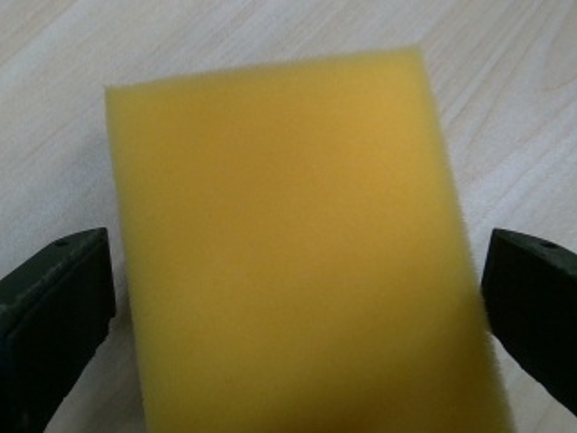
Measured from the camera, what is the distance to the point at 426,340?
0.082 m

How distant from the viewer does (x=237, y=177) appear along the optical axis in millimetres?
80

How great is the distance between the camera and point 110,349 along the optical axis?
10.2 centimetres

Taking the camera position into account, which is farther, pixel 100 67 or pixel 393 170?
pixel 100 67

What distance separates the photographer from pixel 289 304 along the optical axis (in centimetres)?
7.9

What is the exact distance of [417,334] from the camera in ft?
0.268

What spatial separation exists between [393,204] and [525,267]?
0.028 m

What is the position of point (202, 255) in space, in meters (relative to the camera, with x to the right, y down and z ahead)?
(-0.017, 0.008, 0.077)

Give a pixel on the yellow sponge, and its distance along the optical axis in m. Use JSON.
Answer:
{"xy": [289, 244], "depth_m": 0.080}

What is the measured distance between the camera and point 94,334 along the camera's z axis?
0.077 meters

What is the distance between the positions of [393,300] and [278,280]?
0.024 metres

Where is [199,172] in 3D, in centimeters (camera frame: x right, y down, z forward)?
(-1.8, -0.9, 7.9)

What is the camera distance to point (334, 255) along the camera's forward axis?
8.1 cm

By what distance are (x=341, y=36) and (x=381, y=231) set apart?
69 millimetres

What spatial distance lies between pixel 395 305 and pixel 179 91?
2.48 inches

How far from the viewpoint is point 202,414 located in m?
0.074

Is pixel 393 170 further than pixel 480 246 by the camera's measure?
No
